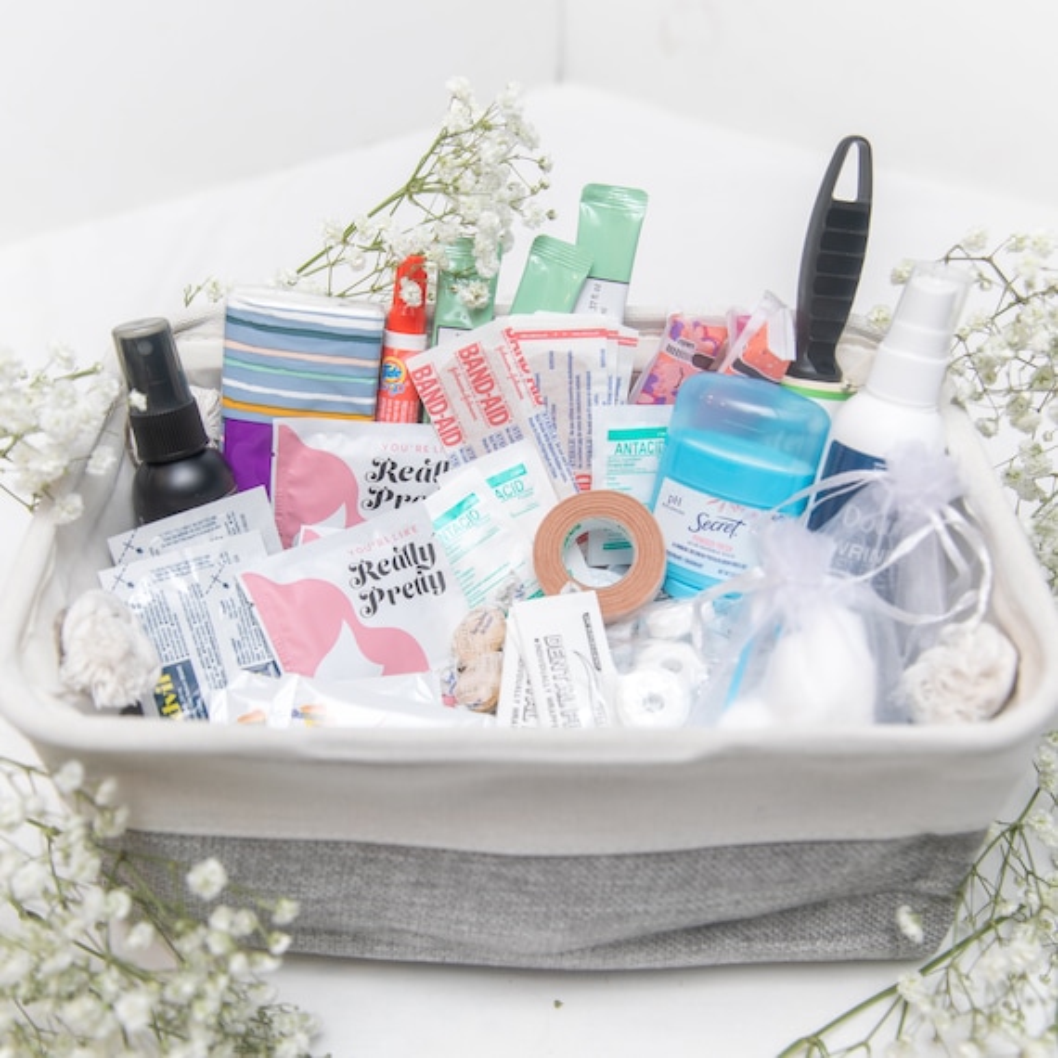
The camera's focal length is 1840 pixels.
Actual length of the small white packet at (340, 702), please. Use a full sentence.
=> From one end to the other, the small white packet at (340, 702) is roughly 0.112 metres.
How far are the small white packet at (340, 702) and the small white bottle at (899, 383) from each other? Use a full sentence.
=> The estimated distance from the small white bottle at (899, 383) to the small white packet at (340, 702) is 0.255 metres.
